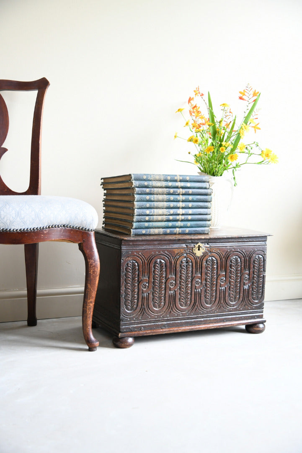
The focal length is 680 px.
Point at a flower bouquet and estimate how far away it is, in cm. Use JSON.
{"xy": [224, 136], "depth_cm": 254.6}
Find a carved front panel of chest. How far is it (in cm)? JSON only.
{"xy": [191, 282], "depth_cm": 225.6}
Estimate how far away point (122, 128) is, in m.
2.598
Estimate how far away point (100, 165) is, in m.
2.572
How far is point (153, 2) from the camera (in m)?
2.617
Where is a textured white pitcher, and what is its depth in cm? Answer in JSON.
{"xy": [220, 198], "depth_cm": 245.3}
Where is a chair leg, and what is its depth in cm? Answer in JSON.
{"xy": [89, 287], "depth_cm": 209.2}
